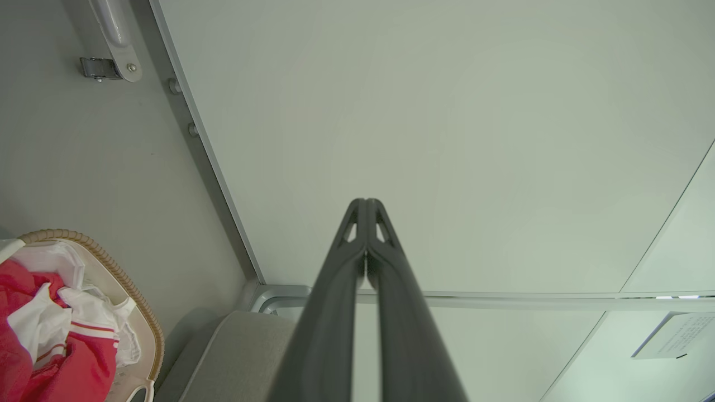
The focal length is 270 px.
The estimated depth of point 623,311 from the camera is 85 centimeters.
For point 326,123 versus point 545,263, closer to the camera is point 326,123.
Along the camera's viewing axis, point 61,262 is 32 centimeters out.
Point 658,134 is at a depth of 52 centimeters.
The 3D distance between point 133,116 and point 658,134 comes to 106 centimeters.
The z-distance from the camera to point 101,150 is 47 centimeters.
